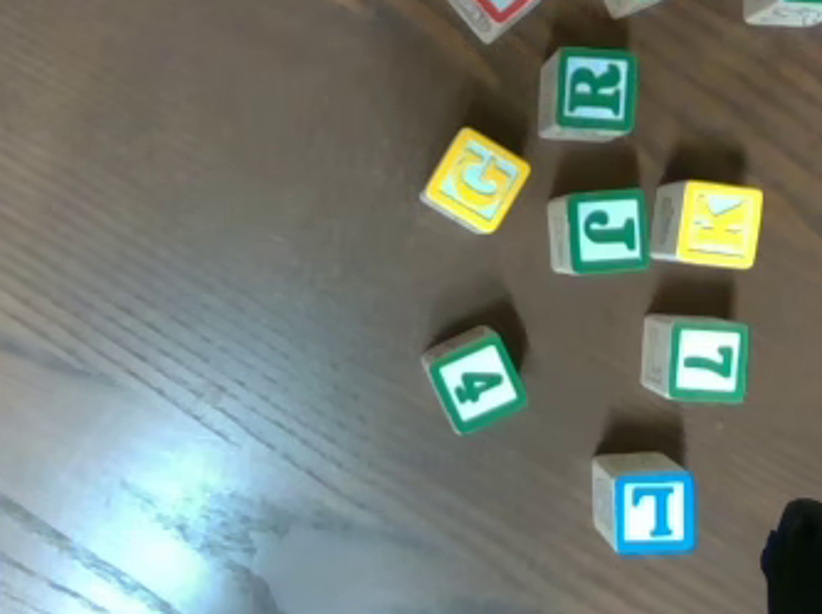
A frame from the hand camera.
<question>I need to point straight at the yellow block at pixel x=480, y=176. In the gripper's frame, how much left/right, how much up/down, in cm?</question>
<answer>Shift 4.0 cm right and 3.0 cm down.</answer>
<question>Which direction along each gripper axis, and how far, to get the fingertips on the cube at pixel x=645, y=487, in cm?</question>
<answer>It's 10.3 cm right, 13.6 cm down and 16.3 cm forward in the gripper's frame.</answer>
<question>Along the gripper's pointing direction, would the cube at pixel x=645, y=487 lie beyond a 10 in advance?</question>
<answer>No</answer>
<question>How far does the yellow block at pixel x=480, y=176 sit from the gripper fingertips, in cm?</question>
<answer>Looks like 21.7 cm.</answer>
